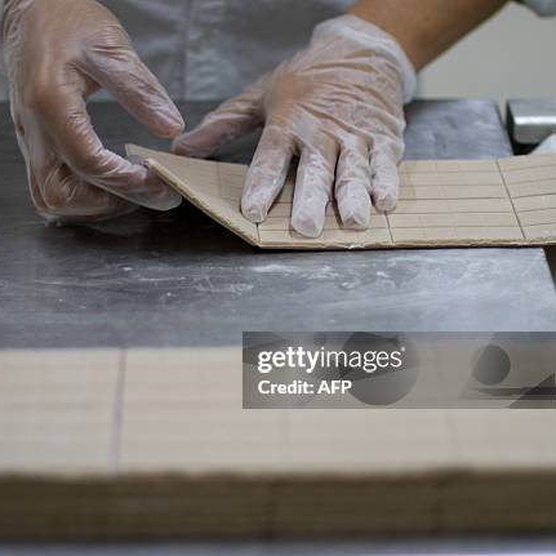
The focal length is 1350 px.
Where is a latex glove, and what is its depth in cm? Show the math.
Location: (321, 127)
Edge pixels: (244, 201), (401, 49)
Apparent span = sqrt((401 - 244)^2 + (201 - 49)^2) = 219 px
Real span: about 17.5 cm
Distance from the camera = focal length * real span / apparent span = 1350 * 17.5 / 219 = 107.9 cm
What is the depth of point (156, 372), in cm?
91.0
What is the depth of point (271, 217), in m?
1.021
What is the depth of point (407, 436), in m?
0.874
